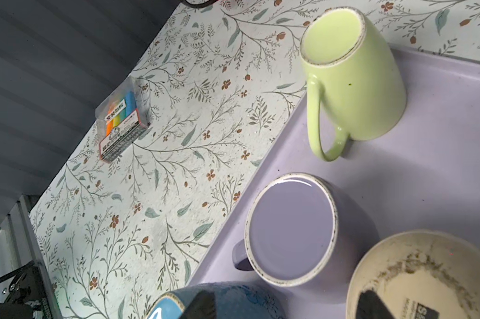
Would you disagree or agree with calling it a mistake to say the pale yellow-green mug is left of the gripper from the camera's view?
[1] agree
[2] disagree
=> 1
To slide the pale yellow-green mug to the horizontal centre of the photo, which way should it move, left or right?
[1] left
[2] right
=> 1
